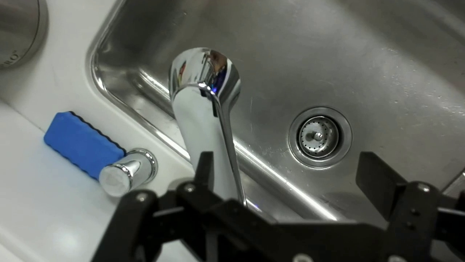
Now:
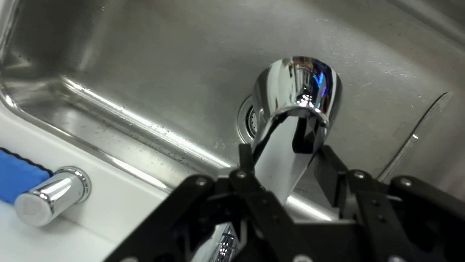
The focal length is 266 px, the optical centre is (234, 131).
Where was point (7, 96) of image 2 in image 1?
[99, 79]
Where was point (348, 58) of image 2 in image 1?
[407, 89]
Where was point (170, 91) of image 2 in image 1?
hidden
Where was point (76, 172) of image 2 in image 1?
[147, 154]
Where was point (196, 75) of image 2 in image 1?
[258, 84]
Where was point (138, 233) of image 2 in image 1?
on the gripper
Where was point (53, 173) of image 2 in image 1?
[126, 153]
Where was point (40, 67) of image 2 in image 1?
[124, 56]
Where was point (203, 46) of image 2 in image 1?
[269, 58]
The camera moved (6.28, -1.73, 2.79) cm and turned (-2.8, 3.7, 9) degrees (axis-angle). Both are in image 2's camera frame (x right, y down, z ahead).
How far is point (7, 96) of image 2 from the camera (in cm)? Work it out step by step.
In image 1: (99, 79)
Lens distortion: small
With the camera's turn undone = (99, 79) rotated by (2.8, -3.7, -9) degrees = (67, 87)
Disparity in x = 67 - 7 = 60 px
Pixels from centre = 67 - 234 = -167 px
Depth = (focal length * move right - pixels from centre * move ahead) / disparity = (266 * 6.28 - (-167) * 2.79) / 60 = (1670.48 - (-465.93)) / 60 = 2136.41 / 60 = 35.6 cm
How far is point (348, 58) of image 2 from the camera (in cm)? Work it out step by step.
In image 1: (407, 89)
Lens distortion: small
With the camera's turn undone = (407, 89) rotated by (2.8, -3.7, -9) degrees = (376, 53)
Disparity in x = 376 - 348 = 28 px
Pixels from centre = 376 - 234 = 142 px
Depth = (focal length * move right - pixels from centre * move ahead) / disparity = (266 * 6.28 - 142 * 2.79) / 28 = (1670.48 - 396.18) / 28 = 1274.3 / 28 = 45.5 cm
